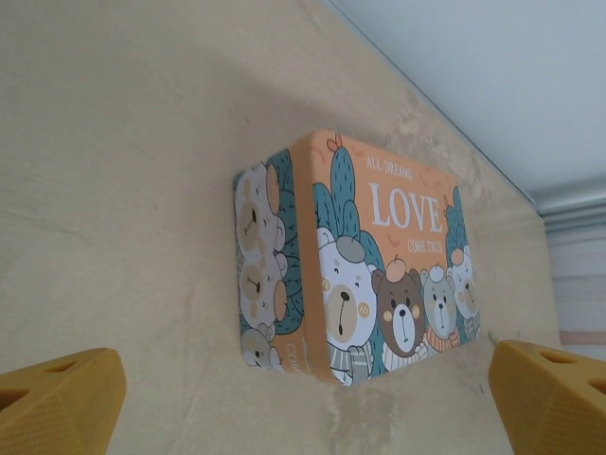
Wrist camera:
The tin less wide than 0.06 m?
Nope.

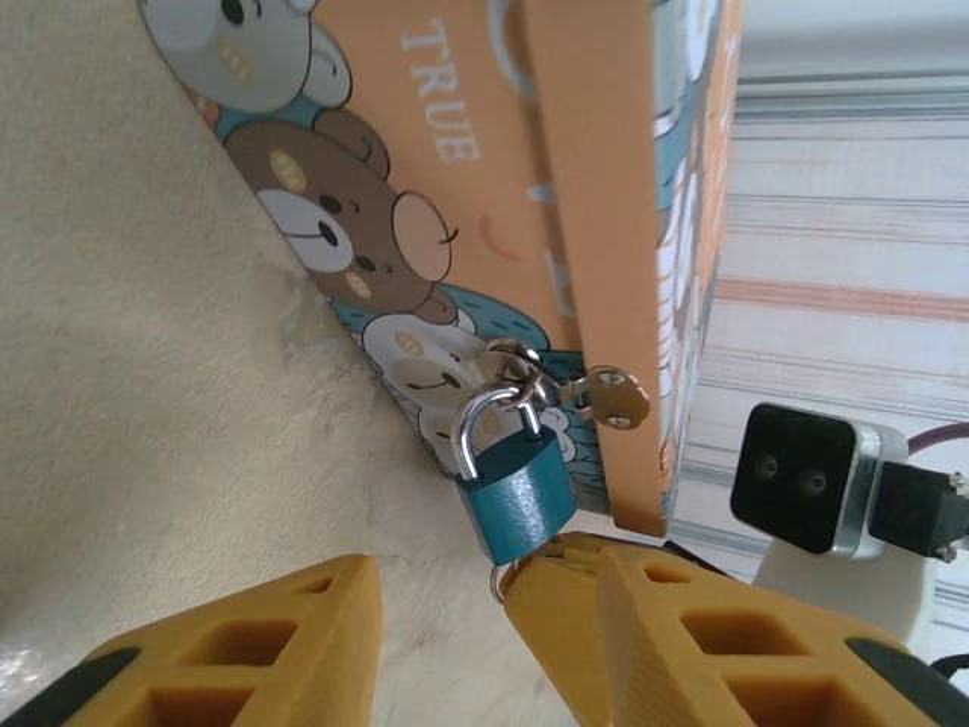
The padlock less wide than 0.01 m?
Nope.

